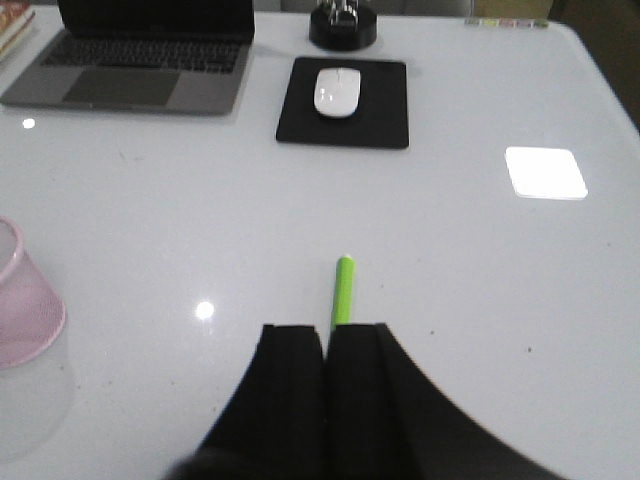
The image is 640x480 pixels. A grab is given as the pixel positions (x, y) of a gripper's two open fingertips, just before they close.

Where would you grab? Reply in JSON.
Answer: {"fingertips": [[307, 98], [367, 100]]}

